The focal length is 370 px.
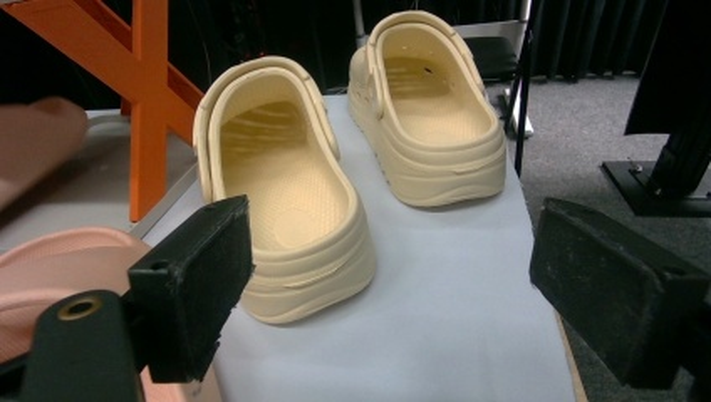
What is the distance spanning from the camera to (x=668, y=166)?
1.123m

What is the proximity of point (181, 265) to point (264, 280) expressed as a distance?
0.394 feet

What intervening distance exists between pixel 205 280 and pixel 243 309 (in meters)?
0.153

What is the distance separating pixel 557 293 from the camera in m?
0.086

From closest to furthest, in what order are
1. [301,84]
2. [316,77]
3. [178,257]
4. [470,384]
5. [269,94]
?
[178,257] → [470,384] → [301,84] → [269,94] → [316,77]

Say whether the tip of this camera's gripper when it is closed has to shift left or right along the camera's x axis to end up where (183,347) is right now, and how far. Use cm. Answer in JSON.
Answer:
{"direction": "left", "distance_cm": 4.0}

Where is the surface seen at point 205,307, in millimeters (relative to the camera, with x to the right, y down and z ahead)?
(-29, 21, 71)

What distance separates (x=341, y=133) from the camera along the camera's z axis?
0.390m

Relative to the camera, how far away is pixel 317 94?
9.94 inches

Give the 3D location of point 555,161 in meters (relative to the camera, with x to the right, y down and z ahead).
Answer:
(0.767, -0.148, 1.384)

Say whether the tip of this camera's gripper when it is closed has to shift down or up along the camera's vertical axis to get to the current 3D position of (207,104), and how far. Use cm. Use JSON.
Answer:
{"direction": "up", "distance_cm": 6.9}

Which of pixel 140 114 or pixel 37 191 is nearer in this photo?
pixel 140 114

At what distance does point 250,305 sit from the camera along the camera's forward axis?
0.646ft

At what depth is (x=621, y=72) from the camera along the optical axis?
1.912 m

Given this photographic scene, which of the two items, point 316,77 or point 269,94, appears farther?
point 316,77

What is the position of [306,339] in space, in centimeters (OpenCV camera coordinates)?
(-2.6, 7.4, 19.5)

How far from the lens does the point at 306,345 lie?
0.192 metres

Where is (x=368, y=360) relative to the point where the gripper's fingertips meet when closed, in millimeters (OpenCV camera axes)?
(-2, 73, 68)

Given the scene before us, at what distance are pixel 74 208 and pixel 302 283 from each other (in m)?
0.278

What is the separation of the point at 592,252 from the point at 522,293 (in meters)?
0.140

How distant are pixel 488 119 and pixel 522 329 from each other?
14.9 cm

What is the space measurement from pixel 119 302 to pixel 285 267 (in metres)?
0.115

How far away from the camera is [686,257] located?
96.6cm

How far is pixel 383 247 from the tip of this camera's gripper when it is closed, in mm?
134

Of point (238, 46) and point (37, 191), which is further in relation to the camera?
point (238, 46)

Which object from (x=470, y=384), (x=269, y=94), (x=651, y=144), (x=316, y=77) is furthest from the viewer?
(x=316, y=77)

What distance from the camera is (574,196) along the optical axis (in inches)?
47.59
